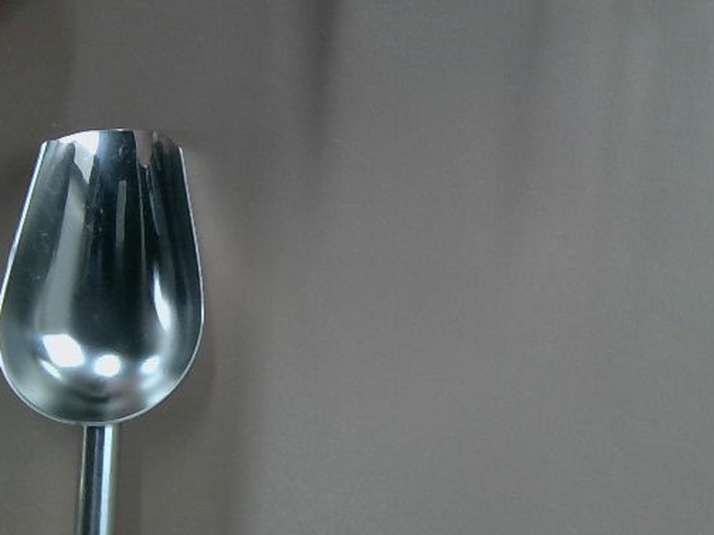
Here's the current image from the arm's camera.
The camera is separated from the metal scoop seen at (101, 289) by 13 inches.
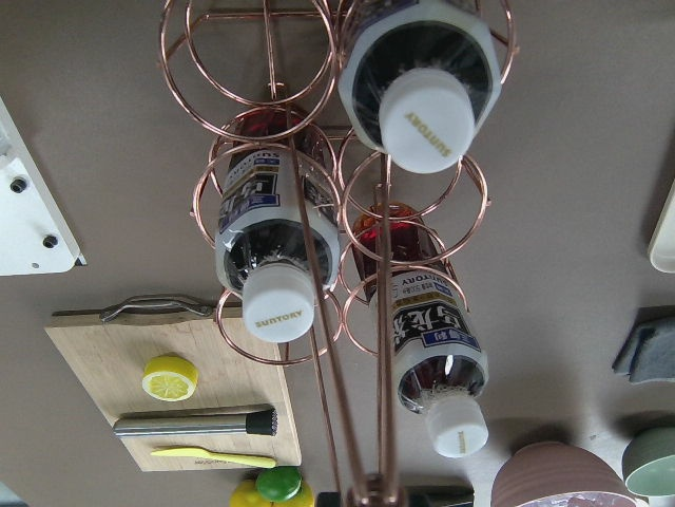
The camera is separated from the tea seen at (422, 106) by 7 inches.
